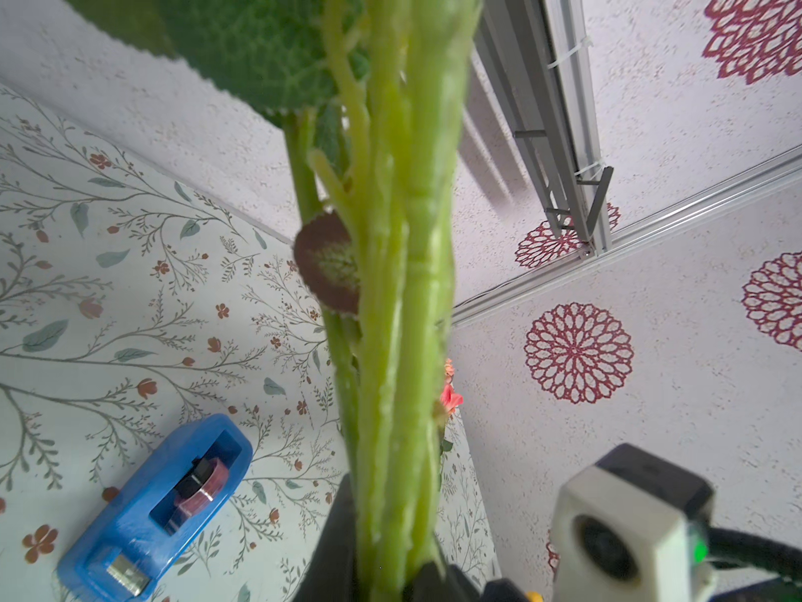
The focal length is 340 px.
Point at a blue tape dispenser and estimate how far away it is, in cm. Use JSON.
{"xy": [165, 504], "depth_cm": 23.5}
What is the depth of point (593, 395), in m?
0.694
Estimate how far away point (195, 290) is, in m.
0.337
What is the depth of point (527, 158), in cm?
36.8
